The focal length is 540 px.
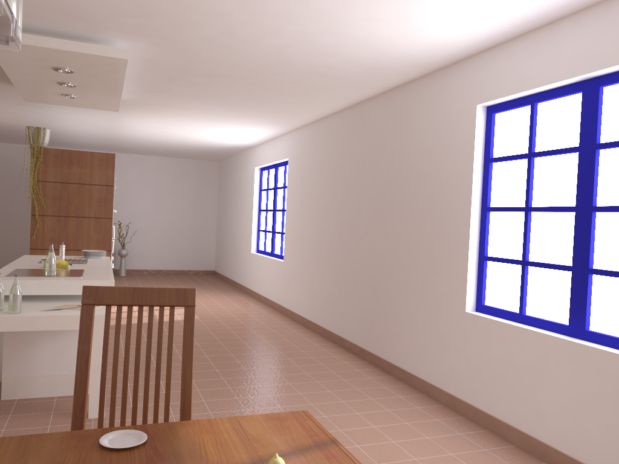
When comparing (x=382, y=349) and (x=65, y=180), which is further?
(x=65, y=180)

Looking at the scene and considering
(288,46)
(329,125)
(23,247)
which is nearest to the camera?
(288,46)

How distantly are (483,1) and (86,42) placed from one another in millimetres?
2714

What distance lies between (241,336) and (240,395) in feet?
6.33

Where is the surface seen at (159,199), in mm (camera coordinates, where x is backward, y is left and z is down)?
(-11348, 3180, -685)

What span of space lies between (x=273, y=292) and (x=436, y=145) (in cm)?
425

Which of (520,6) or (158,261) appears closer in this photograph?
(520,6)

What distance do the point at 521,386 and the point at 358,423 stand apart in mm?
1030

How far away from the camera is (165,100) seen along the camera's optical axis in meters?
5.72

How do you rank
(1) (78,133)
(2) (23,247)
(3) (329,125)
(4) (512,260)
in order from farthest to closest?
(2) (23,247), (1) (78,133), (3) (329,125), (4) (512,260)

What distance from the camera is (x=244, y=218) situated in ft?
31.3

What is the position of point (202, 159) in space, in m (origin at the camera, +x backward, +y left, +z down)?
(-11.57, 2.32, -1.56)

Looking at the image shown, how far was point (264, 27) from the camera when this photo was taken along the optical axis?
340 centimetres

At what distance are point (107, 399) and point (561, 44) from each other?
3.63 m

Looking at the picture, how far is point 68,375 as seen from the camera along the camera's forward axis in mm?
3697

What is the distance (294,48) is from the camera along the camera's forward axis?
3.79m

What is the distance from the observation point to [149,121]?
7092mm

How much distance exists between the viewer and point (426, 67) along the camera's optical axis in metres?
4.09

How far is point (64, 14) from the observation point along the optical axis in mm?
3344

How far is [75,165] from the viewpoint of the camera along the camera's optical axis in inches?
253

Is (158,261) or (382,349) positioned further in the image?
(158,261)

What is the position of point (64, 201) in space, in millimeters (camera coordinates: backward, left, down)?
(-6399, 2919, -364)

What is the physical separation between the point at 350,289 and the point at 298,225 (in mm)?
1730
